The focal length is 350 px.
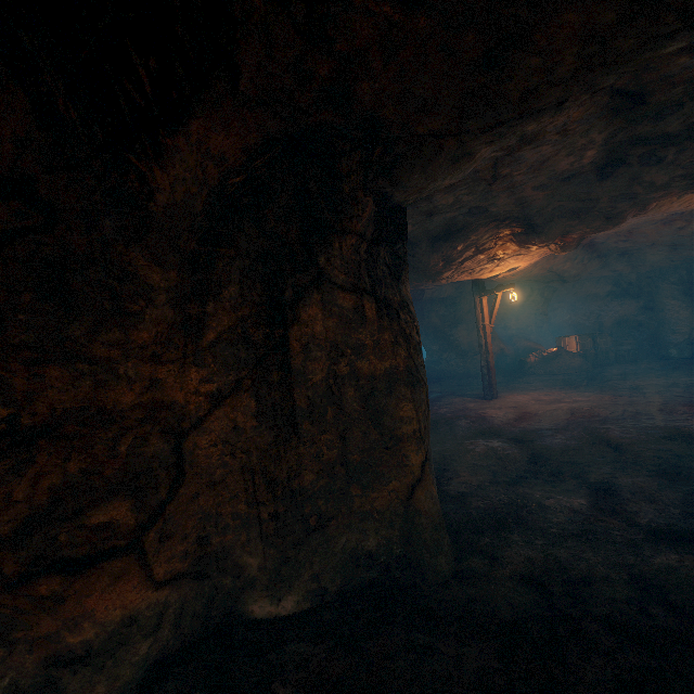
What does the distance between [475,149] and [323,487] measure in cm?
396

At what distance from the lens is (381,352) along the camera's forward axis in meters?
4.24

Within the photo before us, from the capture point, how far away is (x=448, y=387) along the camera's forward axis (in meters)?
17.7

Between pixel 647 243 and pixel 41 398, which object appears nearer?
pixel 41 398

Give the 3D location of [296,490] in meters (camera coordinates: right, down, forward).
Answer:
(-0.54, 1.53, 3.70)

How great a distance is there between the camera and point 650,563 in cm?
361

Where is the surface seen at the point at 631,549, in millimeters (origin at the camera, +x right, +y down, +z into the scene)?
(3196, 2271, 3896)

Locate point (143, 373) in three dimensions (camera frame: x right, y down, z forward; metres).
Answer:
(-1.55, 0.20, 2.64)

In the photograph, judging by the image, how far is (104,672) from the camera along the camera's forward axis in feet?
9.02

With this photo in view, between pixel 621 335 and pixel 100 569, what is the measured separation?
26.4m

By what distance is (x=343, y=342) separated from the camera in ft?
13.0

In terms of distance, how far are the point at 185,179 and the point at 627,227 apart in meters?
13.0

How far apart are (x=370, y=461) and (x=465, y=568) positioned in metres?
1.55

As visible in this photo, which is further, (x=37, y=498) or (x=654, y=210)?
(x=654, y=210)

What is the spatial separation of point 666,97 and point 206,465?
6777 mm

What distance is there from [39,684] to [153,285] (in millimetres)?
3132

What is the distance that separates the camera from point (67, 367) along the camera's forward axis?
2369 mm

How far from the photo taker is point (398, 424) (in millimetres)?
4219

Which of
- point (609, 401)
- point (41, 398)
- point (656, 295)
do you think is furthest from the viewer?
point (656, 295)

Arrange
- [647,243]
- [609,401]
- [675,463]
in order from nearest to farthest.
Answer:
[675,463] → [609,401] → [647,243]

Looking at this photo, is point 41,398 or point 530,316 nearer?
point 41,398

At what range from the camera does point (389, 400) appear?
421cm

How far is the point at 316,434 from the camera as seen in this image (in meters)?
3.81
